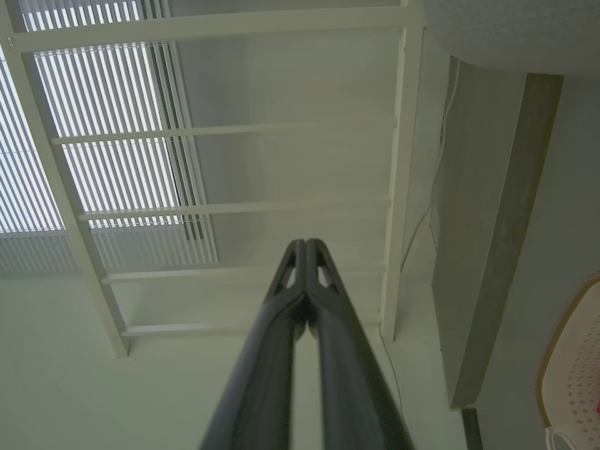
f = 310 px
- In this picture, how far from the camera is pixel <114, 175>? (in cm)
- 76.9 centimeters
- Pixel <70, 330> is how far from the camera? (in cm)
- 94.2 centimeters
- Please report the distance between the lens and pixel <479, 149>. (in cm)
- 61.6 centimeters
- From the camera, how far is pixel <119, 404>? (in cm)
- 87.4 centimeters
